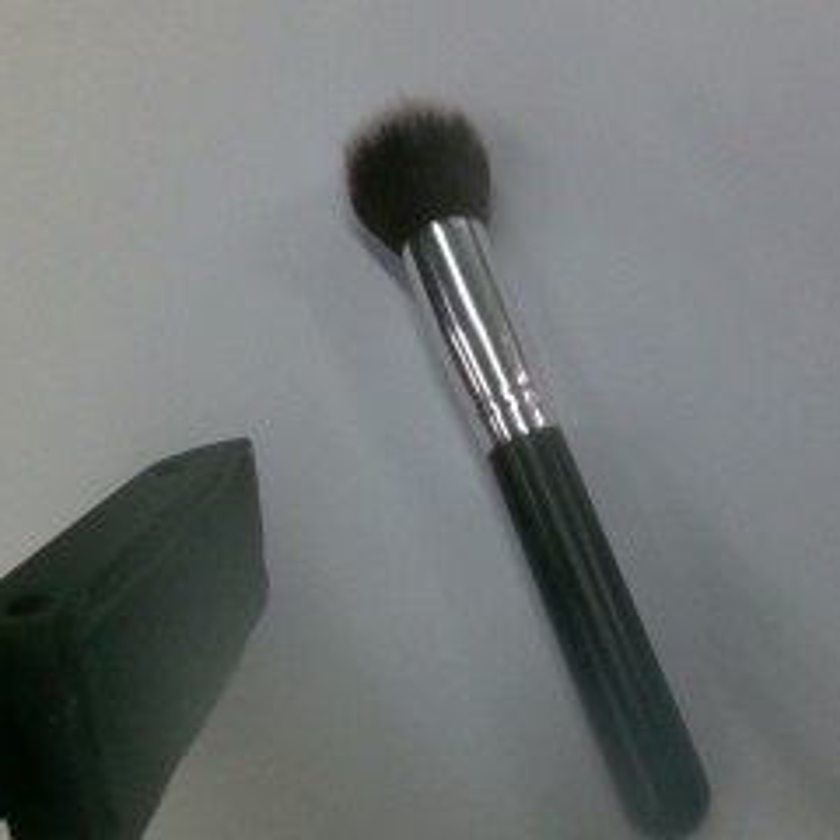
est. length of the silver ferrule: 2 inches
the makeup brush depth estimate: 6 inches
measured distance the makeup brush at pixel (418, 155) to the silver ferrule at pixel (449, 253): 1 inch
